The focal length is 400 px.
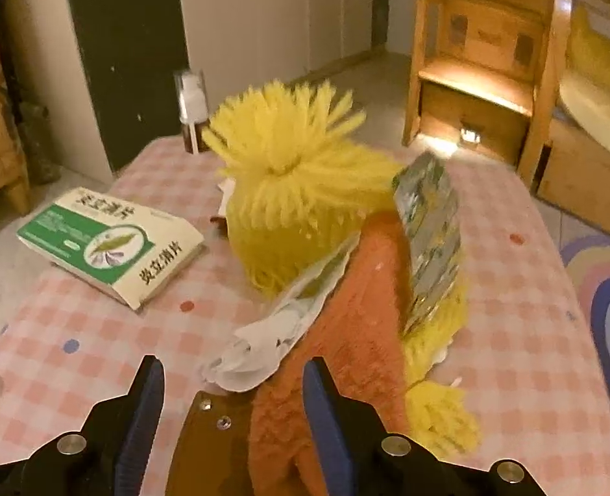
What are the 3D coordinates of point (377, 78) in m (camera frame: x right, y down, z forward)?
(0.416, -0.904, 2.008)

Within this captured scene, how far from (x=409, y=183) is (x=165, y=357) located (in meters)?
0.172

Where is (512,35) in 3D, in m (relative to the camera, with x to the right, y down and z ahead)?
(0.826, -0.801, 1.224)

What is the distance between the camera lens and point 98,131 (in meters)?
0.999

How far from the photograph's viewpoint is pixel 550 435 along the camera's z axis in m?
0.194

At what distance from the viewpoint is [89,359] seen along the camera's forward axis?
8.71 inches

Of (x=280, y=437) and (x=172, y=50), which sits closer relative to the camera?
(x=280, y=437)

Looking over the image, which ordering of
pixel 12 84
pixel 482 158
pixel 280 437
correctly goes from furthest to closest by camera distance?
pixel 482 158
pixel 12 84
pixel 280 437

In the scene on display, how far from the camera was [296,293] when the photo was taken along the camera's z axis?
0.185 m

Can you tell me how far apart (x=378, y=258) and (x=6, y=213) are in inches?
52.78

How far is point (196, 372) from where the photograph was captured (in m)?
0.222

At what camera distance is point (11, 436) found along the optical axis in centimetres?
17.1

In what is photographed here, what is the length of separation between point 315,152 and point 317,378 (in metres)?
0.093

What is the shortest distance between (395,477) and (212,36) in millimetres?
1415

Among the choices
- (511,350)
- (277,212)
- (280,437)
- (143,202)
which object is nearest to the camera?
(280,437)

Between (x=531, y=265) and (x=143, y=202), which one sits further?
(x=143, y=202)

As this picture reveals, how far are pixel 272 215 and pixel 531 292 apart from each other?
0.232 meters

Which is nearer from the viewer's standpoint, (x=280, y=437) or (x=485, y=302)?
(x=280, y=437)

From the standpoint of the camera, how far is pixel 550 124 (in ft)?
3.421

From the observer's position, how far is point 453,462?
0.609ft

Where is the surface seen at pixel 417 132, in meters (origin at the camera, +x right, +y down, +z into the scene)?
(0.443, -0.439, 1.458)

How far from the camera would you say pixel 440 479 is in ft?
0.220

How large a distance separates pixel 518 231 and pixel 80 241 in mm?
381
